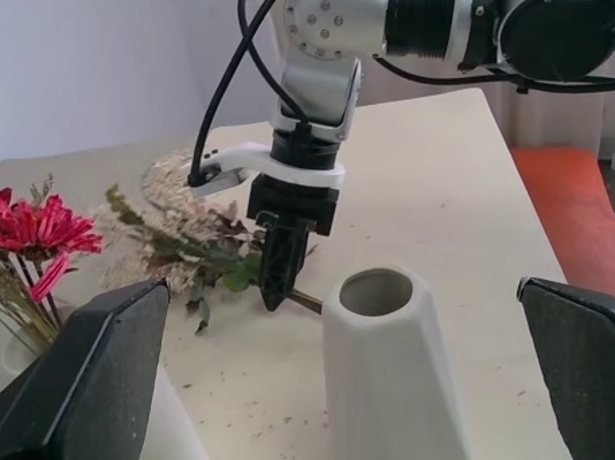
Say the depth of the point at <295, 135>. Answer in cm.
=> 37.7 centimetres
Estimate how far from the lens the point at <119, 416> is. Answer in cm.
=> 7.4 centimetres
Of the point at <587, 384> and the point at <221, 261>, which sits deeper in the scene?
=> the point at <221, 261>
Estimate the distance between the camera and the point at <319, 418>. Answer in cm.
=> 33.5 centimetres
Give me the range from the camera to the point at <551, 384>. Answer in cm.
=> 9.5 centimetres
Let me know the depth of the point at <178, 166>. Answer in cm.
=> 49.9 centimetres
